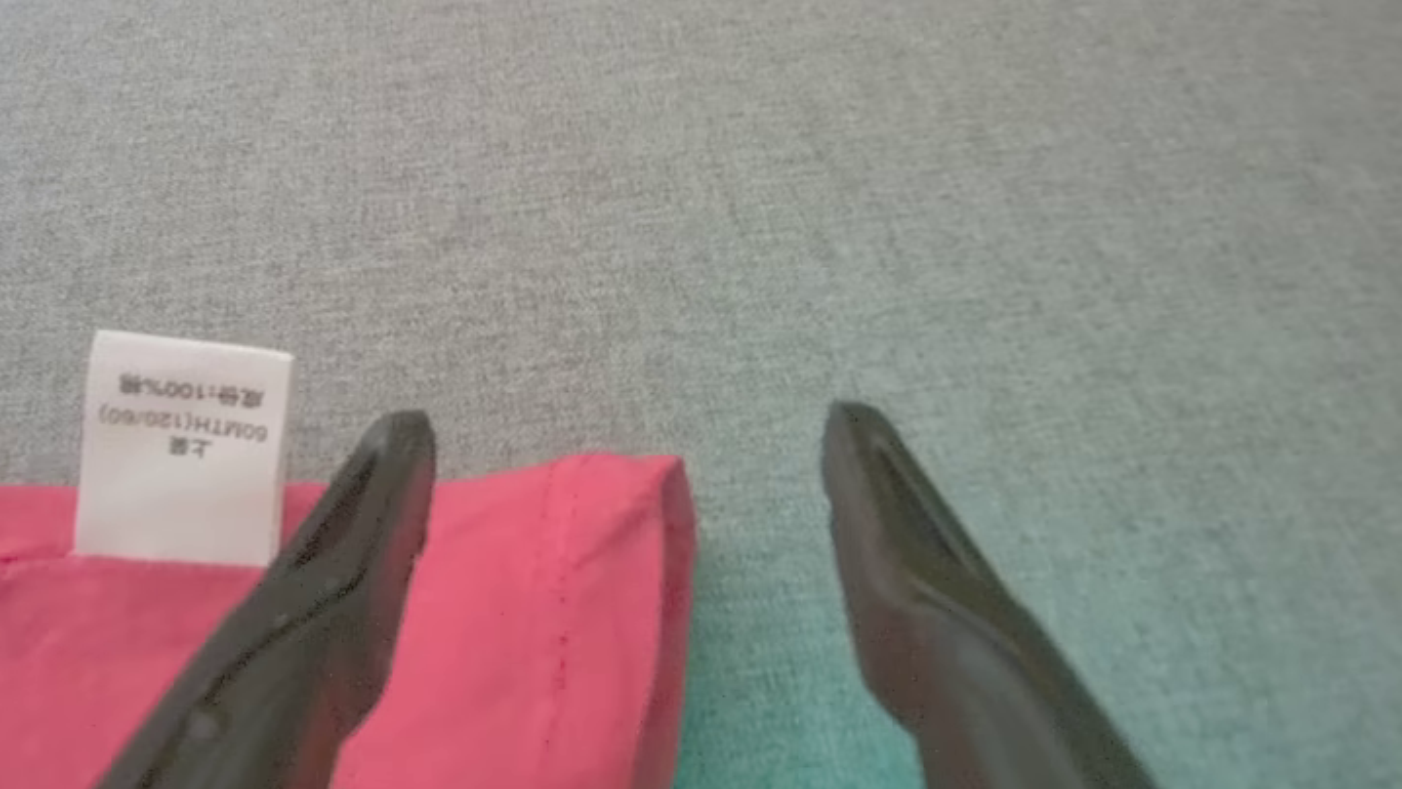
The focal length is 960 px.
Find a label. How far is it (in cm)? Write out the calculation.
Location: (180, 448)
Endpoints: (80, 441), (285, 456)
Apparent size = √((285 - 80)² + (456 - 441)²) = 206 px
Real size ≈ 2.6 cm
Distance = focal length × real size / apparent size = 960 × 2.6 / 206 = 12.1 cm
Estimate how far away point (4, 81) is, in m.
0.21
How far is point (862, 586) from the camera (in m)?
0.09
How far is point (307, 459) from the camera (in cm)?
15.0
